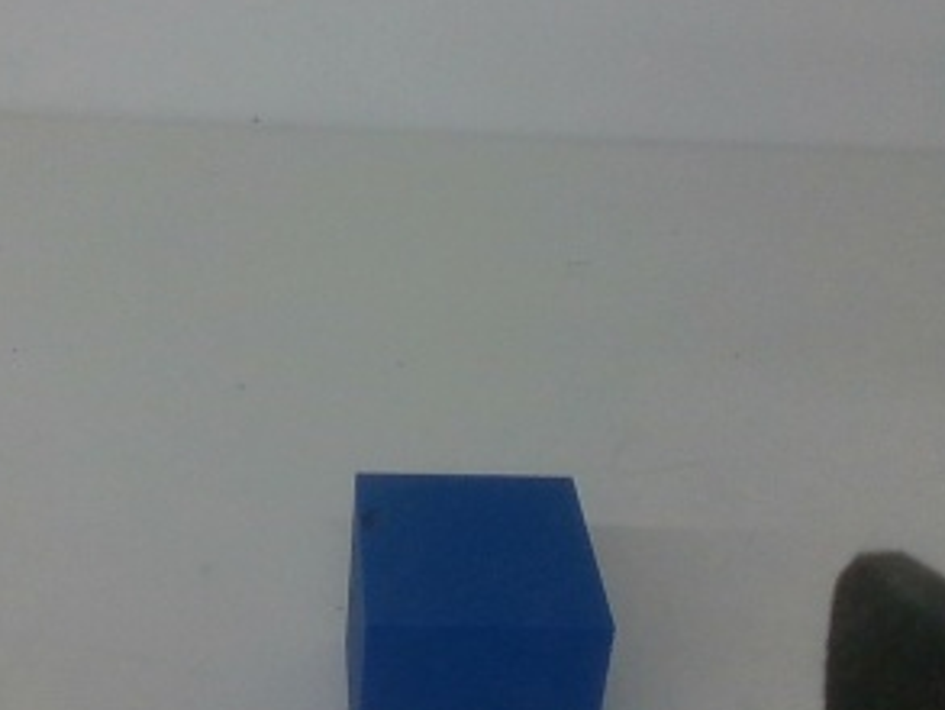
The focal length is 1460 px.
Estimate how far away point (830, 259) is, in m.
0.550
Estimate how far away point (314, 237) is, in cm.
55.3
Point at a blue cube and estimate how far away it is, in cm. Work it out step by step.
Location: (482, 618)
Edges: (349, 639), (611, 639)
Apparent span = 611 − 349 = 262 px
Real span ≈ 5.2 cm
Distance = focal length × real span ÷ apparent span = 1460 × 5.2 ÷ 262 = 29.0 cm
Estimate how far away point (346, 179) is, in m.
0.603
